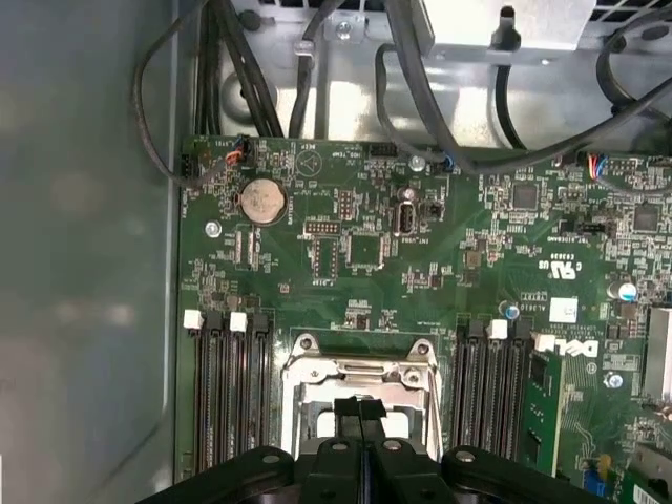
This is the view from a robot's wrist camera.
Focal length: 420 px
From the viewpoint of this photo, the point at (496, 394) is 199 millimetres away.
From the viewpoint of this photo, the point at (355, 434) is 130 millimetres away.
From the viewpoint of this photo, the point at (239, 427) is 203 millimetres away.
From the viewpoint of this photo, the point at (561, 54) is 116 millimetres away.
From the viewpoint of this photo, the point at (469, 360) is 198 millimetres away.
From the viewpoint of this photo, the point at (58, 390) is 120 millimetres away.
